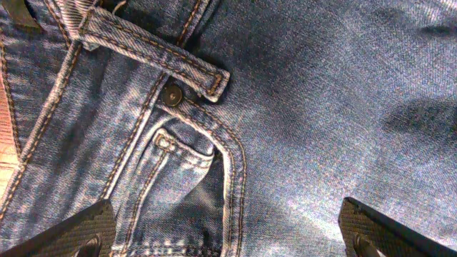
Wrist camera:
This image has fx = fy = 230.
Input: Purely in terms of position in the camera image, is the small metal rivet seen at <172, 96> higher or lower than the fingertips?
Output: higher
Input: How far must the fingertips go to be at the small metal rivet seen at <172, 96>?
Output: 6.3 centimetres
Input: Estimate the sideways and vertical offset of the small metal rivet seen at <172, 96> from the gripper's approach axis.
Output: left 2.9 centimetres, up 3.5 centimetres
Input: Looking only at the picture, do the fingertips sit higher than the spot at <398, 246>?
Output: yes
